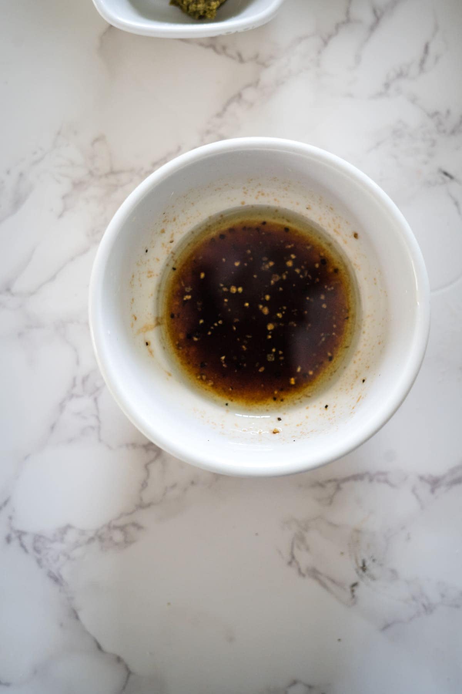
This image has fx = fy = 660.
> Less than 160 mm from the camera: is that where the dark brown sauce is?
no
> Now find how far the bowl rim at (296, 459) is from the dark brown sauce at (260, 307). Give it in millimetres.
68
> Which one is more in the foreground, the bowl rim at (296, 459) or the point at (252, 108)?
bowl rim at (296, 459)
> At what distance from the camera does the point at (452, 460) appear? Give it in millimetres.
245
